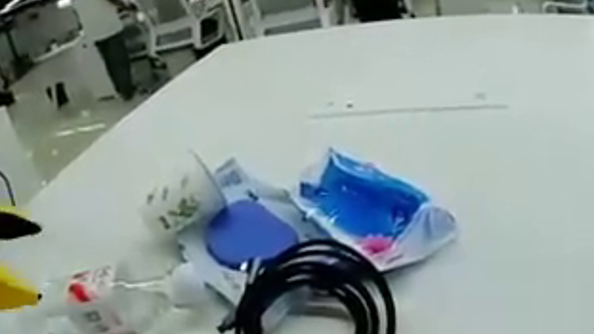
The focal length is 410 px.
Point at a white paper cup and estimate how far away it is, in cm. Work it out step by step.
Location: (188, 199)
Edges: (153, 230), (211, 175)
Apparent span = √((211 − 153)² + (230 − 175)²) = 80 px
Physical span ≈ 7.9 cm
Depth = focal length × physical span / apparent span = 410 × 7.9 / 80 = 40.5 cm
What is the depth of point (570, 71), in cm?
54.9
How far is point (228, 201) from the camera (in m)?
0.441
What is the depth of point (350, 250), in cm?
29.0
